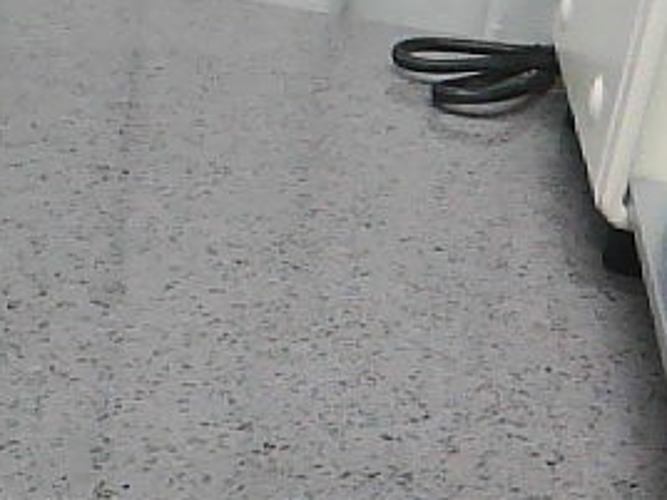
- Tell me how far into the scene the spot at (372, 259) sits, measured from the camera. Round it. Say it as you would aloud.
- Forty-two centimetres.
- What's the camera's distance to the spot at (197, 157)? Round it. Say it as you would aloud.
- Forty-eight centimetres.
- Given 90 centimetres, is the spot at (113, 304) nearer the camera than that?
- Yes.
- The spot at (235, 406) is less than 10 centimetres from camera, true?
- No.
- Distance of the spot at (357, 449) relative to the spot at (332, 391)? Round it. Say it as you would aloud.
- Three centimetres.
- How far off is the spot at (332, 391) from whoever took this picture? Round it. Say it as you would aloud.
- Thirty-four centimetres.
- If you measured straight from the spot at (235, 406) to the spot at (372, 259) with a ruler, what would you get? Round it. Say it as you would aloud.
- Ten centimetres.
